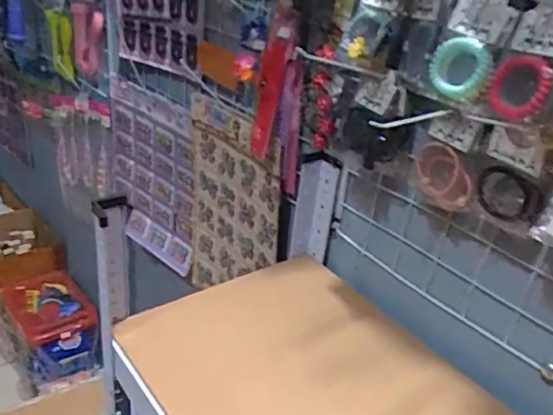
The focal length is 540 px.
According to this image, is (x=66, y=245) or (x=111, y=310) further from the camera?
(x=66, y=245)

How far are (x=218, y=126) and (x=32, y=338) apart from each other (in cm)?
80.9

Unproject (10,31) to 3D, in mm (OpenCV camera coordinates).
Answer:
(-583, -387, 1187)

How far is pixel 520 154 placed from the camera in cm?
45.5

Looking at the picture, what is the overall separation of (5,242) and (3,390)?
40.0 cm

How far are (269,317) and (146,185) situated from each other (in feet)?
1.842

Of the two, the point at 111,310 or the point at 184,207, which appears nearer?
the point at 111,310

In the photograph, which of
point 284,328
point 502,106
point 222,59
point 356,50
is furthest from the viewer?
point 222,59

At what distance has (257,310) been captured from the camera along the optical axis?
0.630 meters

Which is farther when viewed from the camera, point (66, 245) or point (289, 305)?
point (66, 245)

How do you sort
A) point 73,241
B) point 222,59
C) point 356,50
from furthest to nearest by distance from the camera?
point 73,241 → point 222,59 → point 356,50

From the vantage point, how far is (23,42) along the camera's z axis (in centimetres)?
115.7

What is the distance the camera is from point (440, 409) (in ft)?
1.780

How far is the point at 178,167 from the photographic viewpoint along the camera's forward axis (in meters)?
0.945

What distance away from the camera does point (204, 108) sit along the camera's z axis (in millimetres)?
904

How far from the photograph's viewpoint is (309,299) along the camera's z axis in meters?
0.666

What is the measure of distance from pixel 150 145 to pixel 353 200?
497 mm

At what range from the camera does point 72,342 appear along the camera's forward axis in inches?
51.09

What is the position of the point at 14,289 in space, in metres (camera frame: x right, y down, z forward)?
(-0.705, 0.220, 1.458)

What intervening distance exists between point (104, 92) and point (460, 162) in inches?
29.71

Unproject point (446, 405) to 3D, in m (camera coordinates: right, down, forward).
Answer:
(0.170, 0.198, 0.546)

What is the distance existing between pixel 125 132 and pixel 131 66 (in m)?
0.146

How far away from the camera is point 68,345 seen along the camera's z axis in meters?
1.298
